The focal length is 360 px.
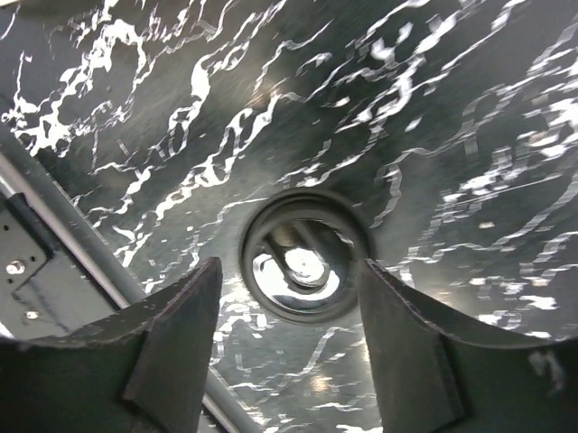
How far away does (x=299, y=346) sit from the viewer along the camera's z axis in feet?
1.105

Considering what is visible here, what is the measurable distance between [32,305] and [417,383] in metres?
0.425

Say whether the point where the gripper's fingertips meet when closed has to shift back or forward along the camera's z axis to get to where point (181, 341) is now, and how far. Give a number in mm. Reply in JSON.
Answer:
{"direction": "back", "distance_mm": 59}

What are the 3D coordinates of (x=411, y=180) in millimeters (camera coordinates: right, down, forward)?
(98, -33, 291)

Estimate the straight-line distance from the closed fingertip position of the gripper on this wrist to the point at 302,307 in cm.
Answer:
7.2

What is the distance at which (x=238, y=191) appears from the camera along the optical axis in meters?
0.315

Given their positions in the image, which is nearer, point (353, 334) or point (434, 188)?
point (434, 188)

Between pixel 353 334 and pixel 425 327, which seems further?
pixel 353 334

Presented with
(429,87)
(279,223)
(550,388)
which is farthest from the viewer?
(429,87)

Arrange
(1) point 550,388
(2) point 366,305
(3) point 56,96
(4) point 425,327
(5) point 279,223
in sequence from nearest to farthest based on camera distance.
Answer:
(1) point 550,388 < (4) point 425,327 < (2) point 366,305 < (5) point 279,223 < (3) point 56,96

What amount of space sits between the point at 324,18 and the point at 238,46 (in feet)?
0.238

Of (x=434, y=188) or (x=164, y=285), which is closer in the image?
(x=434, y=188)

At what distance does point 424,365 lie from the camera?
0.068 m

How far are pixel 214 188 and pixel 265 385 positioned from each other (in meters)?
0.201

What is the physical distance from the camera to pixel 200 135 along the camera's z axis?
0.310 metres

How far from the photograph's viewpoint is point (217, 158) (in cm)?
31.2

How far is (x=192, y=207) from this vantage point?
325mm

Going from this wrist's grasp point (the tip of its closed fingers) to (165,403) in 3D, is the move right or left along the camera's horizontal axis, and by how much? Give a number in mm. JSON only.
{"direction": "left", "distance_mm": 27}

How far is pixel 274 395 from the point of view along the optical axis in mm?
352

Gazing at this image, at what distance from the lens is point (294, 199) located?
20.9 cm

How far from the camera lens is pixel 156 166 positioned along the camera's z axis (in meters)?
0.322

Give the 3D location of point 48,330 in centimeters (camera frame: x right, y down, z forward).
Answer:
(-26.0, 11.7, 37.2)

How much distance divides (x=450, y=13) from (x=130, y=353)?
0.306 metres

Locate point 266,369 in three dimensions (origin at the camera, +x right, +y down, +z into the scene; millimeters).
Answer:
(-25, 147, 347)

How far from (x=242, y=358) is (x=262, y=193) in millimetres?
166

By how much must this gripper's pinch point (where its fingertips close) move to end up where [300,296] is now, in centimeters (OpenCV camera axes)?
(0.6, 2.6, 6.2)

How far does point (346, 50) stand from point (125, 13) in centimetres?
19.2
